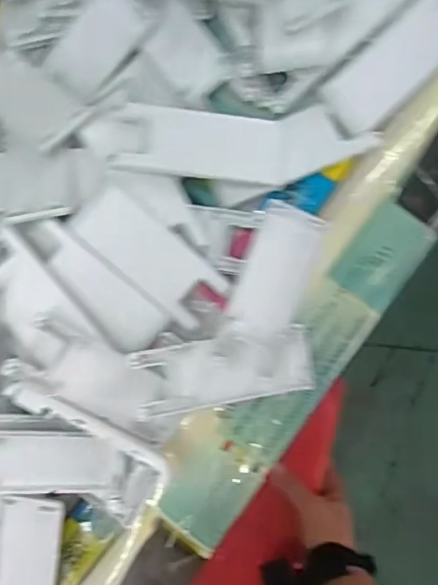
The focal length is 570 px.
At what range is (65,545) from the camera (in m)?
0.345

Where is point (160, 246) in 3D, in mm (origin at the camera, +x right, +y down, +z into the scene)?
(-35, -27, 335)

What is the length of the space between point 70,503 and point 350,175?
26.7 centimetres

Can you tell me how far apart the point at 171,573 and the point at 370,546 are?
789 mm

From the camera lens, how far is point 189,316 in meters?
0.344

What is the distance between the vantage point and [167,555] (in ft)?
1.117

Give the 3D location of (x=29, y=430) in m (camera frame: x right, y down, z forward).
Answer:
(-0.105, 0.076, 0.301)

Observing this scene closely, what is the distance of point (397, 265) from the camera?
35.6 cm

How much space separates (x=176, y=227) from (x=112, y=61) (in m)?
0.114

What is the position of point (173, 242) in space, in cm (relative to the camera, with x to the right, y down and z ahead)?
(-2.7, -3.0, 33.6)

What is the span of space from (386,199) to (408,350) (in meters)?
0.747

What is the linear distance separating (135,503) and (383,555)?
84.2 cm

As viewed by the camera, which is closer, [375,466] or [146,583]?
[146,583]

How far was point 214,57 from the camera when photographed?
1.193 ft

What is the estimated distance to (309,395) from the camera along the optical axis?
1.161 feet

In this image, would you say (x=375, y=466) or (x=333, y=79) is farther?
(x=375, y=466)

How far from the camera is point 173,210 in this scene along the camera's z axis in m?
0.338

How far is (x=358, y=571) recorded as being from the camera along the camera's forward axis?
0.499 metres

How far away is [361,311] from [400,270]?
0.114 feet

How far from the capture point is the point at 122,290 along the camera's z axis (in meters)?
0.338

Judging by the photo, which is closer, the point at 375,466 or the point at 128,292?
the point at 128,292
